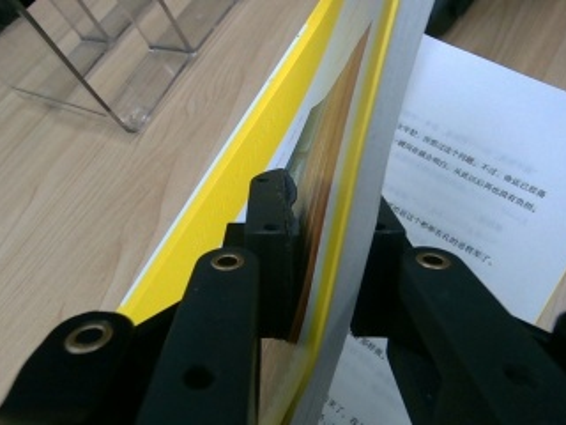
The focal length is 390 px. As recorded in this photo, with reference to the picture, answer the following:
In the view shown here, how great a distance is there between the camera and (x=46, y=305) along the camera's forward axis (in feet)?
0.73

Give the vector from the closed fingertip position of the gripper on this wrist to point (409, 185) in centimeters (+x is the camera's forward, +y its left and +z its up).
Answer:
(8.0, -5.3, 1.6)

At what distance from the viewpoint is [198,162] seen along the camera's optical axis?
243 millimetres

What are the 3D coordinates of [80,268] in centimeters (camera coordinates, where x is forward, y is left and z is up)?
(22.8, 12.1, -3.3)

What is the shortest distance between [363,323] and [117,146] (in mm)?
243

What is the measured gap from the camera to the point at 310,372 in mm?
77

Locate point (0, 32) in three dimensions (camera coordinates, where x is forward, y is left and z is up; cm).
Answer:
(22.8, 16.9, 10.7)

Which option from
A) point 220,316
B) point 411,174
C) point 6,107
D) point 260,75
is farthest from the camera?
point 6,107

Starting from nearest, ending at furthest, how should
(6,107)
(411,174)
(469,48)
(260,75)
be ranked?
(411,174), (469,48), (260,75), (6,107)

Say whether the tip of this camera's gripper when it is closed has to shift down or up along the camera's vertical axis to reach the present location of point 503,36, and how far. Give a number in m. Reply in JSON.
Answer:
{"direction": "up", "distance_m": 0.106}

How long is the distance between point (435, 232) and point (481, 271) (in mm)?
26

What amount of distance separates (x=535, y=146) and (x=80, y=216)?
264 millimetres

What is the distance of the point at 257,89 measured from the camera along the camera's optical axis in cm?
26.1

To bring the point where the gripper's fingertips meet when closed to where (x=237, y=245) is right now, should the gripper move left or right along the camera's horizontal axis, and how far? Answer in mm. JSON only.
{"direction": "left", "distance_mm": 21}

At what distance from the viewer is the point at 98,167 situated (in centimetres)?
26.8

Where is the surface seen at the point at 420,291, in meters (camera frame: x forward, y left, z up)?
(0.067, -0.024, -0.014)

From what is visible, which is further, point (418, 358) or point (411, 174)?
point (411, 174)

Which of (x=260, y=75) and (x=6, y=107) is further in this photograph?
(x=6, y=107)

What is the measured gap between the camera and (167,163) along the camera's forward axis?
0.822ft

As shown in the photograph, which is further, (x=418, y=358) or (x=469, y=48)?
(x=469, y=48)

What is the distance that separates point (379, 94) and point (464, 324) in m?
0.04

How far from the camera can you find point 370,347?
16.4 cm

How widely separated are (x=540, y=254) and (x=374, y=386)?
0.09 m

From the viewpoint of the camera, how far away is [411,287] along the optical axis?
0.07 m

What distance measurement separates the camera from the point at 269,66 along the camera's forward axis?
269 mm

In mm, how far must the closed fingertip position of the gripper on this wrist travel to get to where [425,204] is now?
95

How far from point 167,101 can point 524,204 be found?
0.24 m
